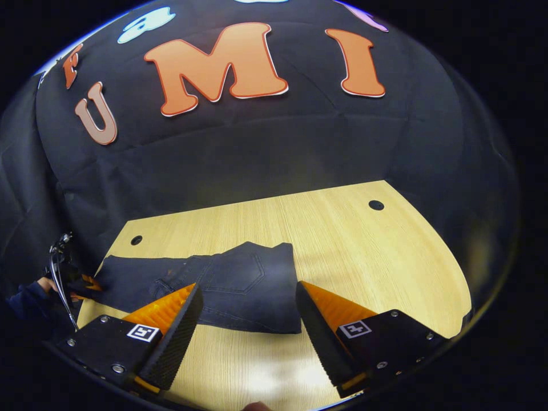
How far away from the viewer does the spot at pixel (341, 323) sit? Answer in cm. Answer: 8.2 centimetres
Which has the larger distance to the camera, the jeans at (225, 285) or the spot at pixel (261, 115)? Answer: the spot at pixel (261, 115)
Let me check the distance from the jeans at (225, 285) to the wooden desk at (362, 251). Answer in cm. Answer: 33.0 centimetres
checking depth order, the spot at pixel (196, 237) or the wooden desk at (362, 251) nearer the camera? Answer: the wooden desk at (362, 251)
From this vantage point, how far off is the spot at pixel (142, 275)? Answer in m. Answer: 0.373 metres
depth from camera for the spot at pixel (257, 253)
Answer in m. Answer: 0.392 metres
